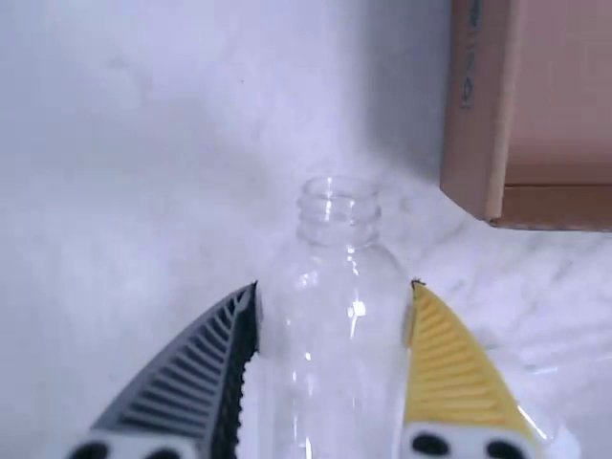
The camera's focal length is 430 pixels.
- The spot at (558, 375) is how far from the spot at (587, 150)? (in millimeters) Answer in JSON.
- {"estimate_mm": 103}
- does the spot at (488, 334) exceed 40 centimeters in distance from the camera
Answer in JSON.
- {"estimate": false}
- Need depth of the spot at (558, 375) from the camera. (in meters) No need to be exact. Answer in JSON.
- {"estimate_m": 0.20}
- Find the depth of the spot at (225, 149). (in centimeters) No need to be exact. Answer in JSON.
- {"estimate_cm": 17}
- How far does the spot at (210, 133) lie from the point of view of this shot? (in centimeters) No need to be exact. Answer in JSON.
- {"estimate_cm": 17}
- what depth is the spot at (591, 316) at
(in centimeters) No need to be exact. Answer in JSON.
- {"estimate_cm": 19}
